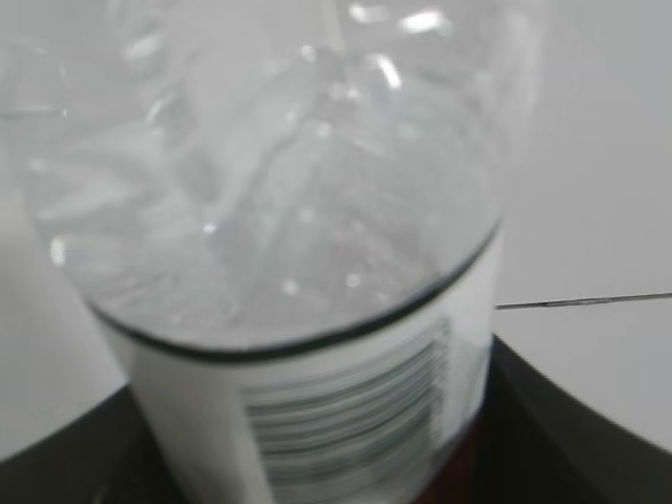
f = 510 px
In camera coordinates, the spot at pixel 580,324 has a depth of 38.4 cm.
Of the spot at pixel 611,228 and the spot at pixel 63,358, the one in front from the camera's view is the spot at pixel 63,358.
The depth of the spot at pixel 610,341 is 38.3 cm.
